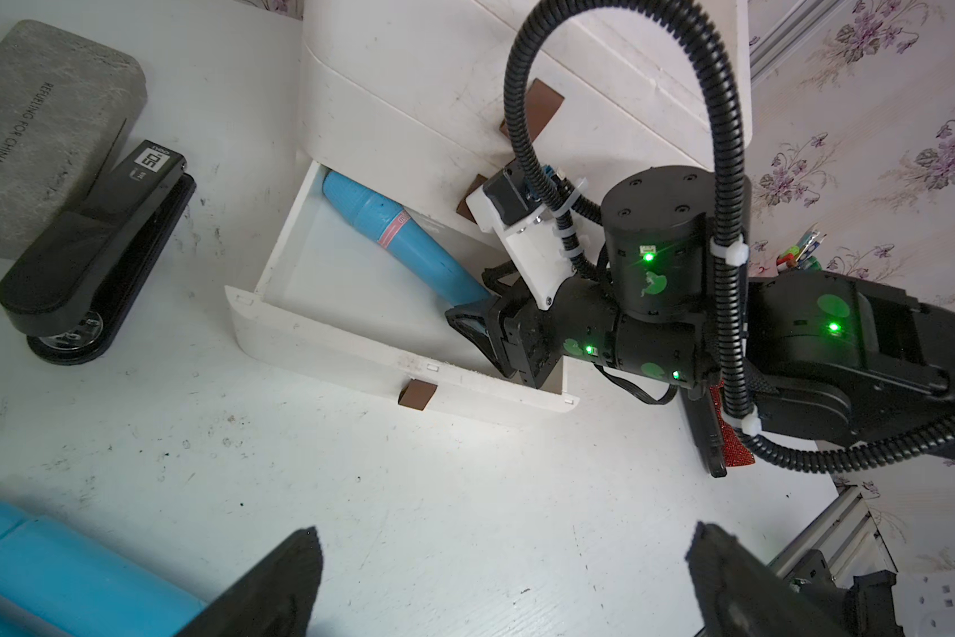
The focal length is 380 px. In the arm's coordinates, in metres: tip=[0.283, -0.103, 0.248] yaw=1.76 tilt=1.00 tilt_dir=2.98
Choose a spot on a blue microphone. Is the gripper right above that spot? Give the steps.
Blue microphone: pixel (396, 229)
Going straight down, the gripper lands at: (360, 533)
Gap right in the image ≈ -0.014 m (measured parallel to the ground, though from here the point appears right of the landing spot)
Gap up in the image ≈ 0.214 m
Image right, in the arm's axes = (cos(yaw), sin(yaw)) = (cos(1.76), sin(1.76)) = (-0.188, 0.982)
Image up, in the arm's axes = (-sin(yaw), cos(yaw)) = (-0.982, -0.188)
Move = gap right * image right + gap up * image up = -0.014 * (-0.188, 0.982) + 0.214 * (-0.982, -0.188) = (-0.208, -0.054) m
New position = tip + move = (0.283, -0.103) + (-0.208, -0.054) = (0.075, -0.157) m
Length of the move = sqrt((-0.208)^2 + (-0.054)^2) = 0.215 m
Lined up (within 0.02 m)? 0.215 >= 0.02, so no
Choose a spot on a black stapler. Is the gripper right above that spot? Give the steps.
Black stapler: pixel (89, 260)
Going straight down, the gripper lands at: (360, 533)
Gap right in the image ≈ -0.179 m
Gap up in the image ≈ 0.134 m
Image right, in the arm's axes = (cos(yaw), sin(yaw)) = (cos(1.76), sin(1.76)) = (-0.188, 0.982)
Image up, in the arm's axes = (-sin(yaw), cos(yaw)) = (-0.982, -0.188)
Move = gap right * image right + gap up * image up = -0.179 * (-0.188, 0.982) + 0.134 * (-0.982, -0.188) = (-0.098, -0.201) m
New position = tip + move = (0.283, -0.103) + (-0.098, -0.201) = (0.185, -0.304) m
Length of the move = sqrt((-0.098)^2 + (-0.201)^2) = 0.224 m
Lined up (within 0.02 m)? 0.224 >= 0.02, so no
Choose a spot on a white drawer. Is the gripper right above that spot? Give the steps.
White drawer: pixel (325, 342)
Going straight down, the gripper lands at: (360, 533)
Gap right in the image ≈ -0.049 m
Gap up in the image ≈ 0.105 m
Image right, in the arm's axes = (cos(yaw), sin(yaw)) = (cos(1.76), sin(1.76)) = (-0.188, 0.982)
Image up, in the arm's axes = (-sin(yaw), cos(yaw)) = (-0.982, -0.188)
Move = gap right * image right + gap up * image up = -0.049 * (-0.188, 0.982) + 0.105 * (-0.982, -0.188) = (-0.094, -0.068) m
New position = tip + move = (0.283, -0.103) + (-0.094, -0.068) = (0.189, -0.171) m
Length of the move = sqrt((-0.094)^2 + (-0.068)^2) = 0.116 m
Lined up (within 0.02 m)? 0.116 >= 0.02, so no
